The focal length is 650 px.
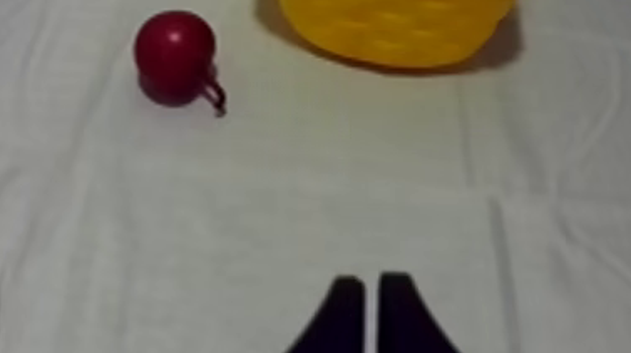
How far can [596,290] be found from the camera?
1.018 ft

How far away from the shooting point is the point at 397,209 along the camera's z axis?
336 mm

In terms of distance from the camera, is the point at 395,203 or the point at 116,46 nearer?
the point at 395,203

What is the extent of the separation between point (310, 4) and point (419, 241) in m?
0.156

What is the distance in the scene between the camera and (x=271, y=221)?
1.064ft

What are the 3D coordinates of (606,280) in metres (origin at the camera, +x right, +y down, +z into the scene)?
(0.152, 0.055, 0.315)

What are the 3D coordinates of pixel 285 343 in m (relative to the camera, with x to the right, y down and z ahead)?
(-0.014, 0.073, 0.280)

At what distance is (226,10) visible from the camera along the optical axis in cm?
43.8

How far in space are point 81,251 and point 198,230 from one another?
6.0cm

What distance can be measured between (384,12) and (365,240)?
0.135 meters

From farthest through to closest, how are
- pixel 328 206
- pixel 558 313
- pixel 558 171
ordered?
pixel 558 171, pixel 328 206, pixel 558 313

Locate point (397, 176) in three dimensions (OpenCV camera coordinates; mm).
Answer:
(44, 0, 352)

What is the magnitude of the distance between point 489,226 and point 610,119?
138 millimetres

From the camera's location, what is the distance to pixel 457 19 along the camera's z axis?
0.369 m

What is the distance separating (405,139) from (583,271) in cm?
12.5

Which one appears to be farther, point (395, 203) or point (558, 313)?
point (395, 203)

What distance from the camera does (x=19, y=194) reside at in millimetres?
321

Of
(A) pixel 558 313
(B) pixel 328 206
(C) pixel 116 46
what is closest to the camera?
(A) pixel 558 313

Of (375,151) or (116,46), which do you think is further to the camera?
(116,46)

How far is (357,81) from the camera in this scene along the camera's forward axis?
40.1 centimetres

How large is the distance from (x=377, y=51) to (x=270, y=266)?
158 mm

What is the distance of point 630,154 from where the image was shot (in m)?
0.379

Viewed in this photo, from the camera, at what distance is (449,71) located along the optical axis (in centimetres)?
41.5
